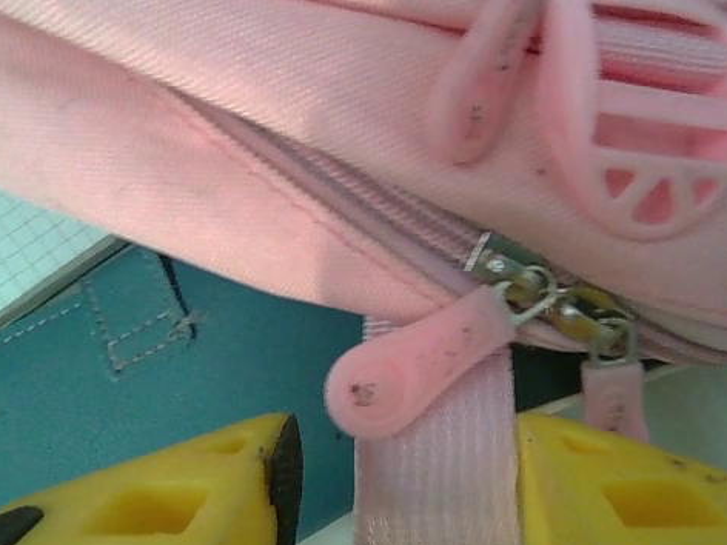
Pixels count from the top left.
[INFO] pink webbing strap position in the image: (436, 456)
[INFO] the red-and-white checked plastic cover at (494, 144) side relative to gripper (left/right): not in frame
